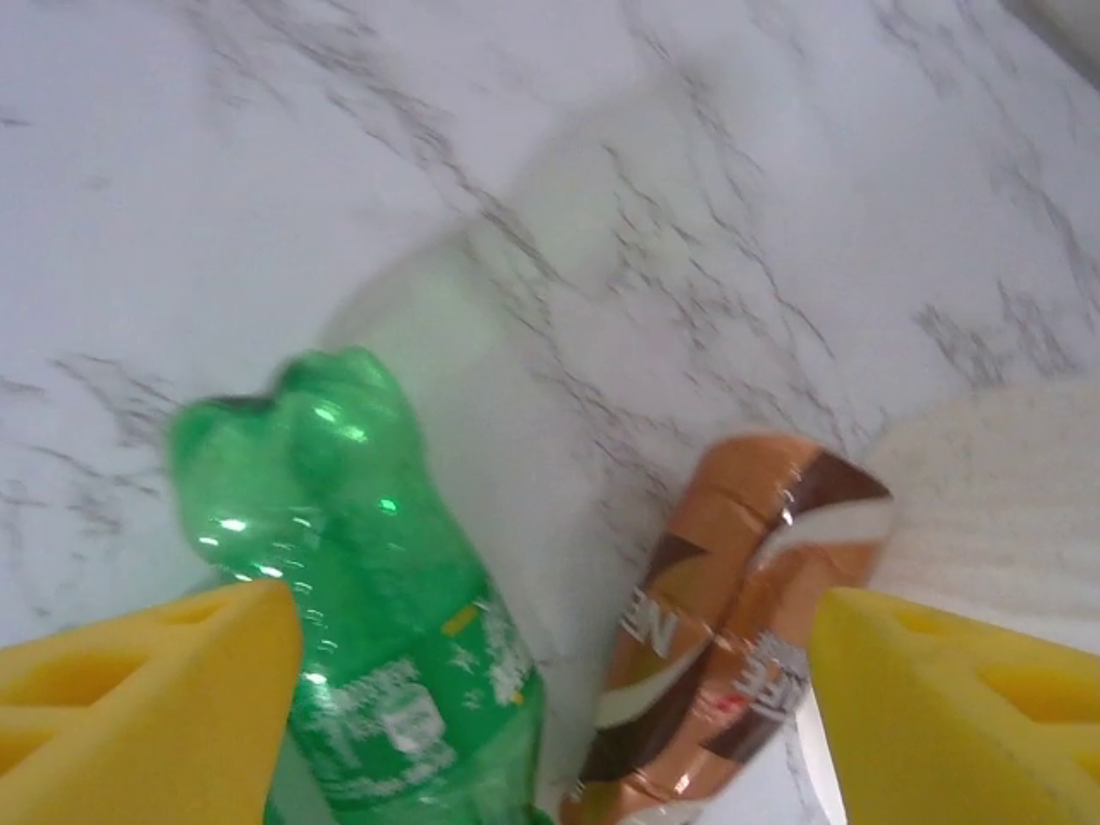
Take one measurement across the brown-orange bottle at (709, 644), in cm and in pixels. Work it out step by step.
Real span ≈ 5.5 cm
Opposite edges: (629, 603), (803, 693)
Apparent span = √((803 - 629)² + (693 - 603)²) = 196 px
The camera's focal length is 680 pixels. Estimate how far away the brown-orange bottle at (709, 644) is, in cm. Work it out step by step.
Depth = focal length · real span / apparent span = 680 · 5.5 / 196 = 19.1 cm
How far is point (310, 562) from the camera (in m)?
0.148
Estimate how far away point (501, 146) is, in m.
0.229
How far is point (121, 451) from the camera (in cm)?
18.5
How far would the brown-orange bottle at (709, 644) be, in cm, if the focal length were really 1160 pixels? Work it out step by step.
Depth = focal length · real span / apparent span = 1160 · 5.5 / 196 = 32.6 cm
